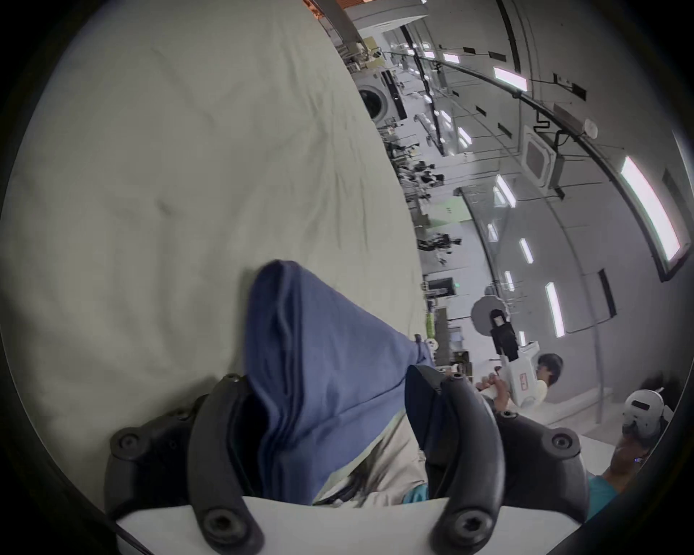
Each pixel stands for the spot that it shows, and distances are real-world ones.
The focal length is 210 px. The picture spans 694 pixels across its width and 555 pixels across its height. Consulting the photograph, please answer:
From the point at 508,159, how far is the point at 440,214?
13.382ft

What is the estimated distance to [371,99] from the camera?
1538 millimetres

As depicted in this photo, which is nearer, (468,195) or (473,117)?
(473,117)

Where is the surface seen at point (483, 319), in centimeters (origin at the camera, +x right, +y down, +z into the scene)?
(276.9, 85.9, 354.5)

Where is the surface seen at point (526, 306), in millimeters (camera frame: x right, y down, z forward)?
(7844, 1240, 6680)

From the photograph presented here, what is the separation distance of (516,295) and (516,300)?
0.251m

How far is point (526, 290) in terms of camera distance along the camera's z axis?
22.015ft

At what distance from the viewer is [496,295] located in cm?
816.6

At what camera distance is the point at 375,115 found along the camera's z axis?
1678 millimetres

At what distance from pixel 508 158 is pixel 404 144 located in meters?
4.293

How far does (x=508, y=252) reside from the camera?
25.690 ft

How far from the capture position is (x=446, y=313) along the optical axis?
149.89 inches

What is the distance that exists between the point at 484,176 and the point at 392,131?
4121mm

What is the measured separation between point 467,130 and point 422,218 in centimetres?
560.3

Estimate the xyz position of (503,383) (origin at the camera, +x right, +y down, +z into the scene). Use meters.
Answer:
(0.363, 0.246, 0.343)

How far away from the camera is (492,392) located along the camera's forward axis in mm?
352

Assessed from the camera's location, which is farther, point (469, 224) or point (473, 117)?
point (469, 224)

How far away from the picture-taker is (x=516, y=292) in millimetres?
7316

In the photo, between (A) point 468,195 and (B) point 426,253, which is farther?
(A) point 468,195

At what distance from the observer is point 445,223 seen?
5364 mm

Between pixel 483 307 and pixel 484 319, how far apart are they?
25.5 centimetres
